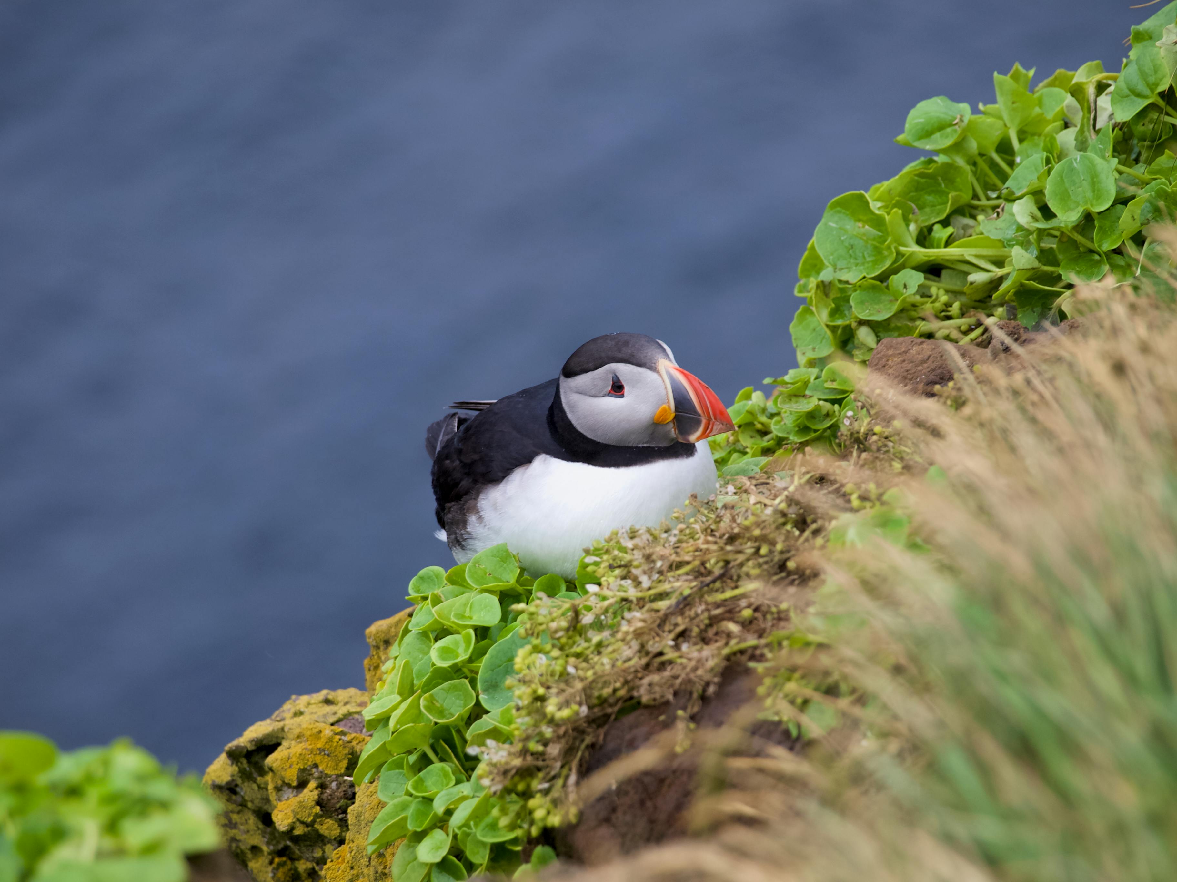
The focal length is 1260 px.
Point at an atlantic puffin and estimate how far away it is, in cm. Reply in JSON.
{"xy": [576, 454], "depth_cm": 65.7}
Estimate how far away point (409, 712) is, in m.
0.564
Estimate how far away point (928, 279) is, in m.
0.670
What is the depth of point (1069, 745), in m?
0.353
